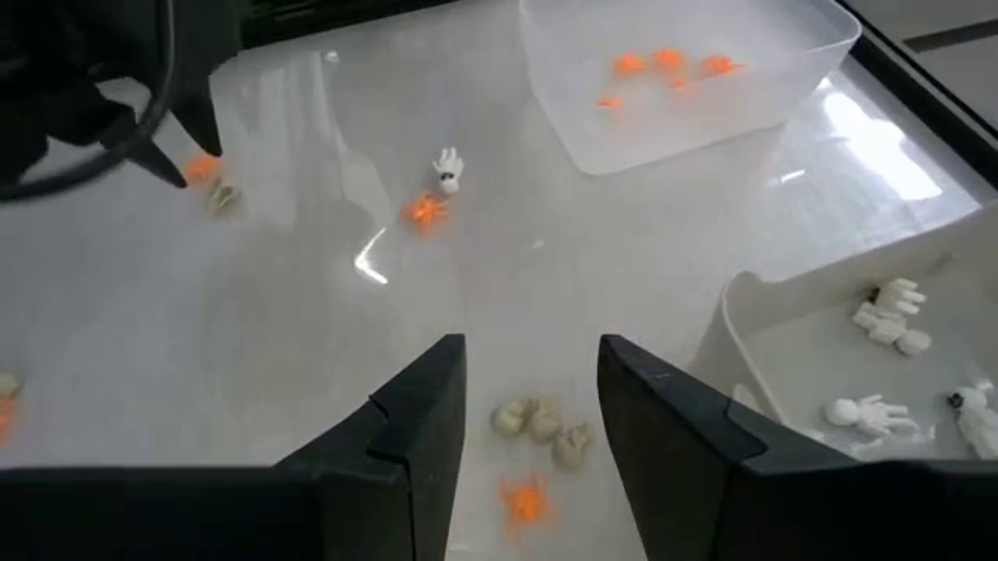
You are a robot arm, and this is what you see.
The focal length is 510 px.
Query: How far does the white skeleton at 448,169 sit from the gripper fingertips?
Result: 9.7 inches.
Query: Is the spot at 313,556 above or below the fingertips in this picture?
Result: Below.
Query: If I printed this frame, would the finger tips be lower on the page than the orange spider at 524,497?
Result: No.
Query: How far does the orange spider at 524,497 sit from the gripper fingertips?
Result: 6.1 inches.
